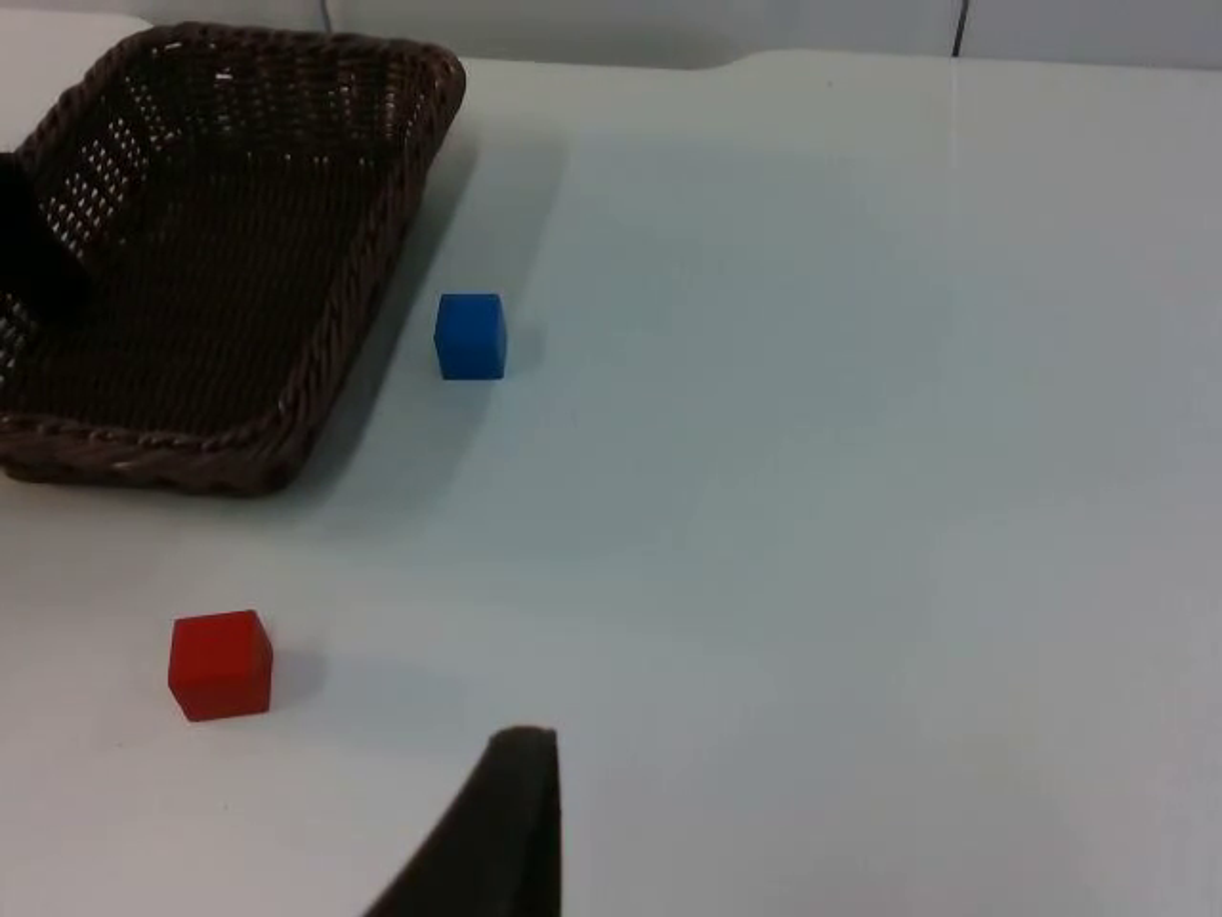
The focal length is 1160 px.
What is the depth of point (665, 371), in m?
0.55
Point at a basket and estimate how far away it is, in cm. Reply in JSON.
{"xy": [212, 251], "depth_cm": 60.0}
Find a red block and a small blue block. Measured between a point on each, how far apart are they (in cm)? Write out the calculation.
Red block: at (220, 661), depth ≈ 41.9 cm
Small blue block: at (472, 335), depth ≈ 52.7 cm
Difference in the image plane ≈ 15.3 cm
Depth difference = 52.7 − 41.9 = 10.8 cm
Total distance = √(difference in the image plane² + depth difference²) = √(15.3² + 10.8²) = 18.7 cm
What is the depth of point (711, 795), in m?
0.41
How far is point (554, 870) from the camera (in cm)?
10.1
